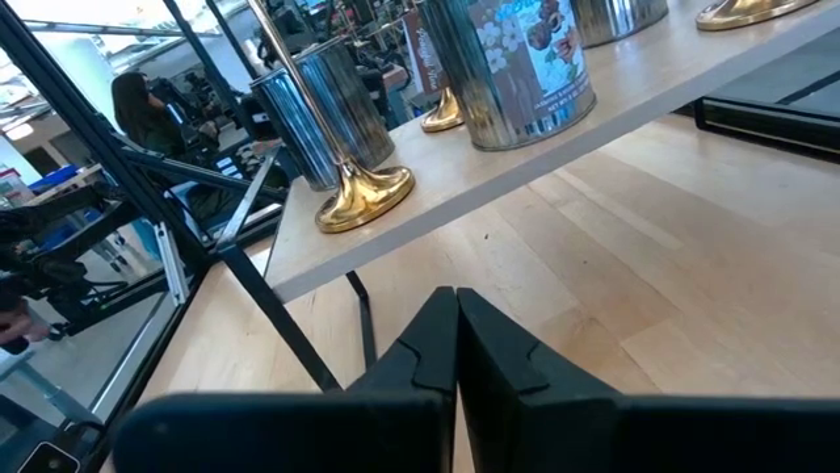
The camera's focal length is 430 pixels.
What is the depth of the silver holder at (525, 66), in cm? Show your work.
Physical span ≈ 7.1 cm
Edge pixels: (446, 81), (581, 45)
Span in the image = √((581 - 446)² + (81 - 45)²) = 140 px
Depth = focal length × physical span / span in the image = 430 × 7.1 / 140 = 21.8 cm
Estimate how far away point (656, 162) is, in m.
0.432
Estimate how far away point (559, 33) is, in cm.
20.9
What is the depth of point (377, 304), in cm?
44.0
